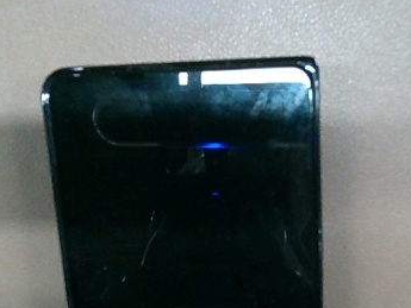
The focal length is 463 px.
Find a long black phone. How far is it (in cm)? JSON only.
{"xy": [190, 258], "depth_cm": 12.2}
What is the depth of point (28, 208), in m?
0.133
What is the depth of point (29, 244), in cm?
13.5
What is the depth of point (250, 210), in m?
0.119
